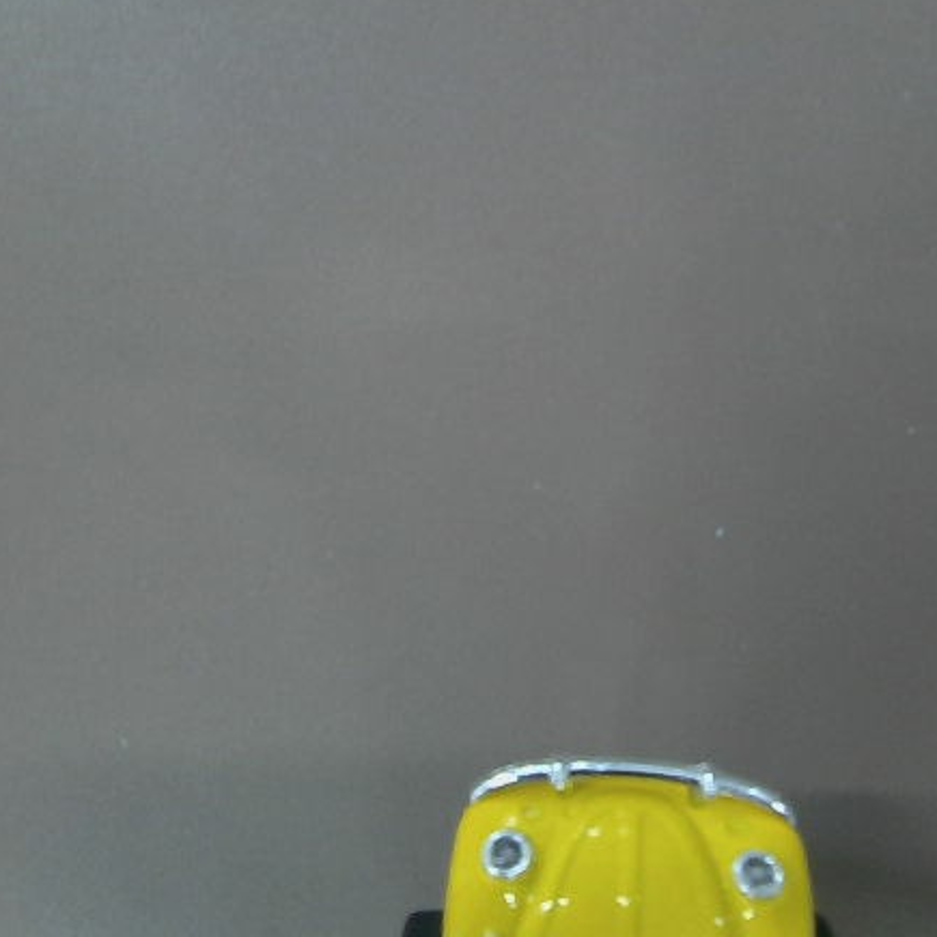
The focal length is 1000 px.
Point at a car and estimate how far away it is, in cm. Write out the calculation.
Location: (574, 845)
Edge pixels: (455, 847), (802, 847)
Size in pixels = 802 - 455 = 347 px
True size ≈ 4.4 cm
Depth = focal length × true size / size in pixels = 1000 × 4.4 / 347 = 12.7 cm
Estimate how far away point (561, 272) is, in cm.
18.7
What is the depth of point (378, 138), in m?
0.19
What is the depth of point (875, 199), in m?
0.18
